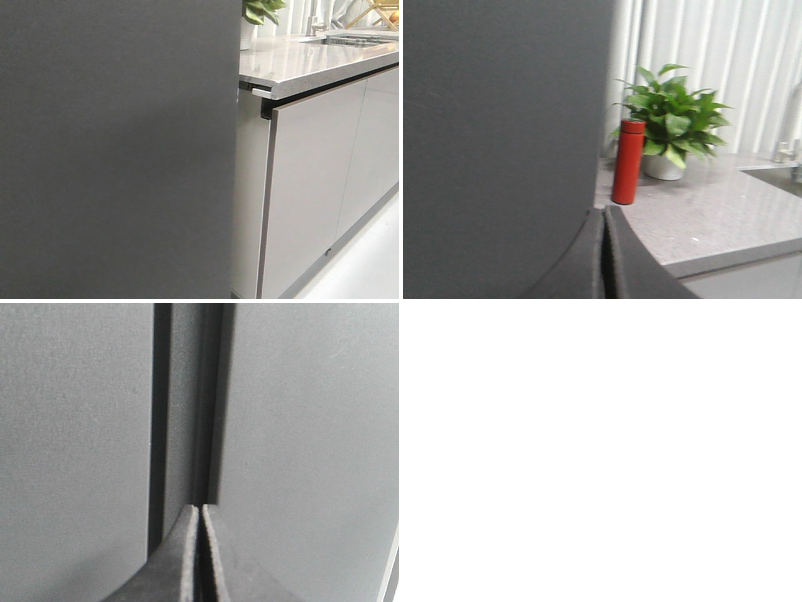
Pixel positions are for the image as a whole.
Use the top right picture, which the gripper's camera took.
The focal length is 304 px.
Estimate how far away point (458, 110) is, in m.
0.32
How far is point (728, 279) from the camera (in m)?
0.66
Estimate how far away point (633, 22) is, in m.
1.07
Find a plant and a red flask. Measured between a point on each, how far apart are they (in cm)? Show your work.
Plant: pixel (671, 122), depth ~ 86.8 cm
Red flask: pixel (628, 162), depth ~ 77.5 cm
Gap across the image ~ 16.9 cm
Depth gap = 86.8 - 77.5 = 9.3 cm
Straight-line distance = sqrt(gap across the image**2 + depth gap**2) = sqrt(16.9**2 + 9.3**2) = 19.3 cm
